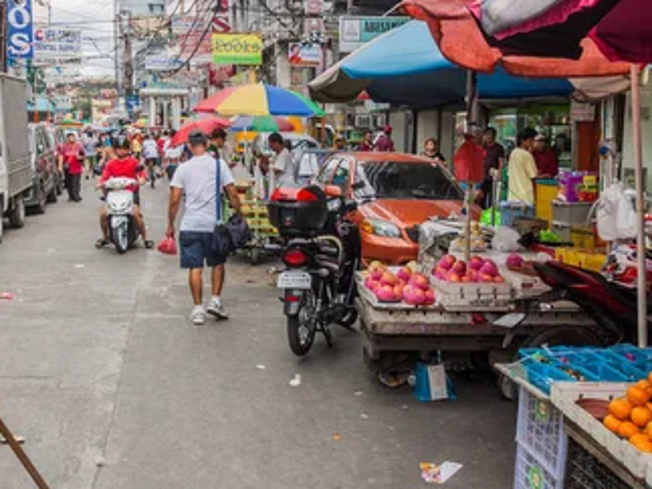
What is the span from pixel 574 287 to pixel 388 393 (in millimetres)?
1818

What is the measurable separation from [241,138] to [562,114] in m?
15.0

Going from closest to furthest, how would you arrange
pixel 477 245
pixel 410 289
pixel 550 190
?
1. pixel 410 289
2. pixel 477 245
3. pixel 550 190

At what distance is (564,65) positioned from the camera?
6.06 meters

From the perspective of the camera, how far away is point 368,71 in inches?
270

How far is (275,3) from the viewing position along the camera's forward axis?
44.3m

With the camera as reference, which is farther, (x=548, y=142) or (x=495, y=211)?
(x=548, y=142)

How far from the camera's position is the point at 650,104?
12.4m

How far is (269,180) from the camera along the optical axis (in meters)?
15.3

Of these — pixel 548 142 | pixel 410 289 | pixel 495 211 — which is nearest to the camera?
pixel 410 289

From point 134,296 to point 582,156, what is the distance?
8.32 meters

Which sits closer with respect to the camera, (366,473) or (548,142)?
(366,473)

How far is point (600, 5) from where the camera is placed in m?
3.53

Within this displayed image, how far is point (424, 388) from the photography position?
6214 mm

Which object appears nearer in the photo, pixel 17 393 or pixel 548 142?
pixel 17 393

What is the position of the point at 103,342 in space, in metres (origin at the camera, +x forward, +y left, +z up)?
(7.81, 2.13, -0.94)

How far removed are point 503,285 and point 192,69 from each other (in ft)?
166

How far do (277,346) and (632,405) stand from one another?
197 inches

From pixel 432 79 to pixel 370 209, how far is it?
2.47 m

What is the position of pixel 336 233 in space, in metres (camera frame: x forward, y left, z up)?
(8.05, -0.10, 0.11)

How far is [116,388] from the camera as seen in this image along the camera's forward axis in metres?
6.45

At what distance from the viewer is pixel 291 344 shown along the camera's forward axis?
7.21 m

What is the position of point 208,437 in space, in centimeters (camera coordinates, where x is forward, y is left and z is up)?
(545, 78, -129)
